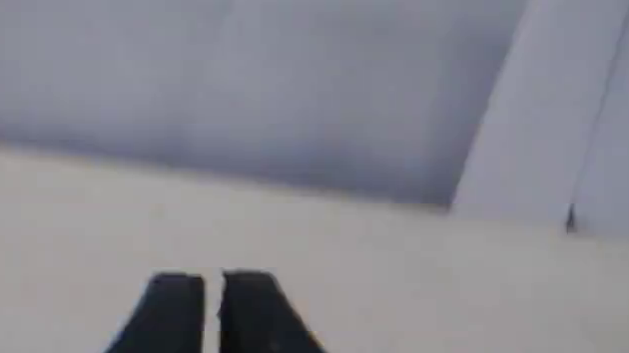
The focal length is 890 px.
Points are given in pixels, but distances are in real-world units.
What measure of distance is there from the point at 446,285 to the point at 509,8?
223 mm

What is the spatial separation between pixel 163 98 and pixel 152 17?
0.222 feet

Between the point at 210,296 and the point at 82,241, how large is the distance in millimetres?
517

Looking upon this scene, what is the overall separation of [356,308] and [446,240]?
0.163 metres

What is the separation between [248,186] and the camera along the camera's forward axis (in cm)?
75.8

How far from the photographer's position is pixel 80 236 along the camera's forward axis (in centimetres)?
60.7

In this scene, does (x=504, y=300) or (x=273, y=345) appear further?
(x=504, y=300)

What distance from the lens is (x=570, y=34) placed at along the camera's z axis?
2.380 ft

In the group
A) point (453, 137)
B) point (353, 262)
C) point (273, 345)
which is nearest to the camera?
point (273, 345)

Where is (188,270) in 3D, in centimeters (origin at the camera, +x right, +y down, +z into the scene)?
(-8.5, 6.4, 59.9)

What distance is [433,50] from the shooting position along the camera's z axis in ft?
2.381

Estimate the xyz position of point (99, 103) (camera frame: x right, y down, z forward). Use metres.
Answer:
(-0.173, -0.059, 0.705)

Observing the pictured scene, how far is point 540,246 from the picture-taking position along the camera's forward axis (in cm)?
78.1

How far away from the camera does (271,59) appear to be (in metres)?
0.710

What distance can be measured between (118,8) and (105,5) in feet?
0.034

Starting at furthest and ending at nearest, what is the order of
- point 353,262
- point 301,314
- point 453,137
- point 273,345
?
point 453,137 > point 353,262 > point 301,314 > point 273,345

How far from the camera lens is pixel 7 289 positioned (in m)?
0.526

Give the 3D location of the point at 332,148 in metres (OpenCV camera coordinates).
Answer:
(0.015, -0.024, 0.751)

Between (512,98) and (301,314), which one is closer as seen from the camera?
(301,314)

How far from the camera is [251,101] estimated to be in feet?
2.371

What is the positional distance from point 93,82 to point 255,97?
5.16 inches

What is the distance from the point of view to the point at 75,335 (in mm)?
499

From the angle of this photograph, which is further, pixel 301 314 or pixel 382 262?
pixel 382 262
